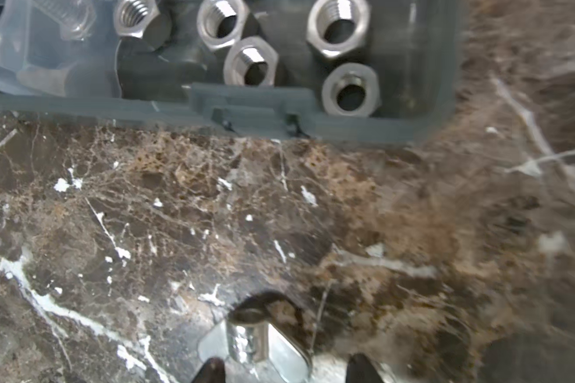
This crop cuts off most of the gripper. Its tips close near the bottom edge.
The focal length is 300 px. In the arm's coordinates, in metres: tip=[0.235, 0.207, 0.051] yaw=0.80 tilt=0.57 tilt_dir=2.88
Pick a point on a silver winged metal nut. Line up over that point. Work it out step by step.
Silver winged metal nut: at (259, 343)
Going straight down, the gripper lands at: (309, 326)
Offset right in the picture ≈ -0.019 m
Offset up in the picture ≈ -0.003 m
Picture right, in the arm's axes = (cos(yaw), sin(yaw)) = (cos(0.80), sin(0.80)) = (0.697, 0.717)
Picture up, in the arm's axes = (-sin(yaw), cos(yaw)) = (-0.717, 0.697)
Move = offset right × picture right + offset up × picture up = -0.019 × (0.697, 0.717) + (-0.003) × (-0.717, 0.697) = (-0.011, -0.016) m
New position = tip + move = (0.235, 0.207) + (-0.011, -0.016) = (0.224, 0.191) m
Distance to move = √((-0.011)² + (-0.016)²) = 0.019 m
Lined up to begin with (within 0.02 m)? 0.019 < 0.02, so yes
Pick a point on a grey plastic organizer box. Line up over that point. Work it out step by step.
Grey plastic organizer box: at (46, 103)
Going straight down, the gripper lands at: (309, 326)
Offset right in the picture ≈ -0.088 m
Offset up in the picture ≈ 0.086 m
Picture right, in the arm's axes = (cos(yaw), sin(yaw)) = (cos(0.80), sin(0.80)) = (0.697, 0.717)
Picture up, in the arm's axes = (-sin(yaw), cos(yaw)) = (-0.717, 0.697)
Move = offset right × picture right + offset up × picture up = -0.088 × (0.697, 0.717) + 0.086 × (-0.717, 0.697) = (-0.123, -0.003) m
New position = tip + move = (0.235, 0.207) + (-0.123, -0.003) = (0.112, 0.204) m
Distance to move = √((-0.123)² + (-0.003)²) = 0.123 m
Lined up to begin with (within 0.02 m)? 0.123 ≥ 0.02, so no
